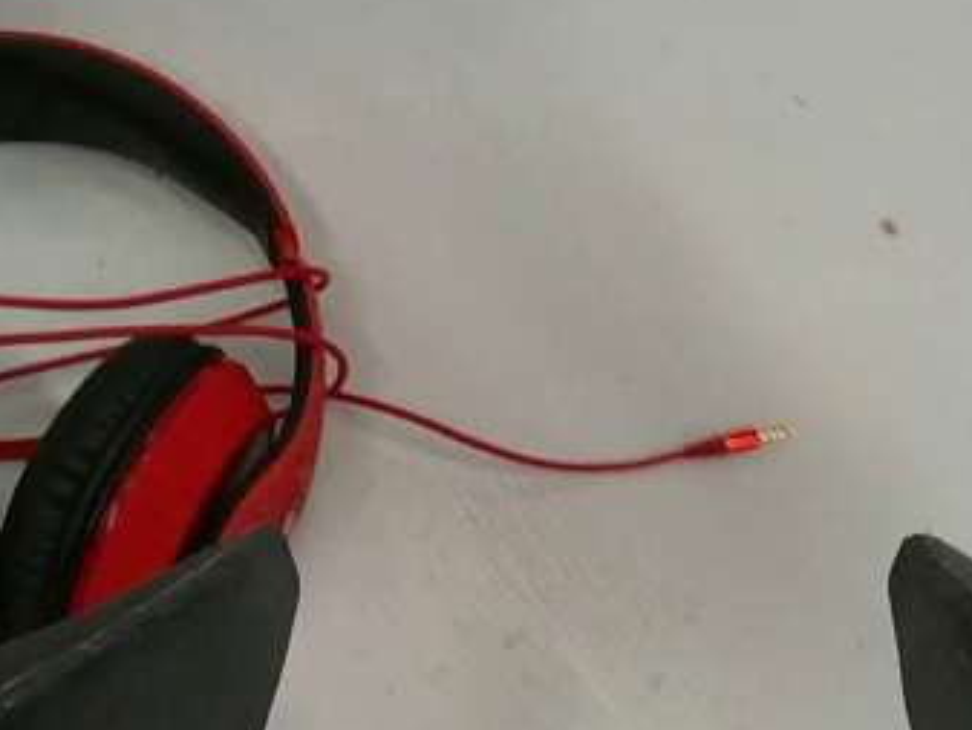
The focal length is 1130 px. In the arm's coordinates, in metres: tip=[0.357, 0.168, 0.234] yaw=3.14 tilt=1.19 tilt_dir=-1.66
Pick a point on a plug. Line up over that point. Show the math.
Plug: pixel (748, 437)
Where the gripper would land: (468, 685)
Gap right in the picture ≈ 0.090 m
Gap up in the picture ≈ 0.084 m
Picture right, in the arm's axes = (cos(yaw), sin(yaw)) = (cos(3.14), sin(3.14)) = (-1.000, 0.002)
Picture up, in the arm's axes = (-sin(yaw), cos(yaw)) = (-0.002, -1.000)
Move = gap right × picture right + gap up × picture up = 0.090 × (-1.000, 0.002) + 0.084 × (-0.002, -1.000) = (-0.090, -0.084) m
Goal = tip + move = (0.357, 0.168) + (-0.090, -0.084) = (0.267, 0.084) m
Length of the move = √((-0.090)² + (-0.084)²) = 0.123 m
Already lined up (within 0.02 m)? 0.123 ≥ 0.02, so no
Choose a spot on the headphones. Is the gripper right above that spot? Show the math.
Headphones: pixel (148, 463)
Where the gripper would land: (468, 685)
Gap right in the picture ≈ -0.082 m
Gap up in the picture ≈ 0.042 m
Picture right, in the arm's axes = (cos(yaw), sin(yaw)) = (cos(3.14), sin(3.14)) = (-1.000, 0.002)
Picture up, in the arm's axes = (-sin(yaw), cos(yaw)) = (-0.002, -1.000)
Move = gap right × picture right + gap up × picture up = -0.082 × (-1.000, 0.002) + 0.042 × (-0.002, -1.000) = (0.082, -0.042) m
Goal = tip + move = (0.357, 0.168) + (0.082, -0.042) = (0.439, 0.126) m
Length of the move = √(0.082² + (-0.042)²) = 0.092 m
Lined up (within 0.02 m)? 0.092 ≥ 0.02, so no
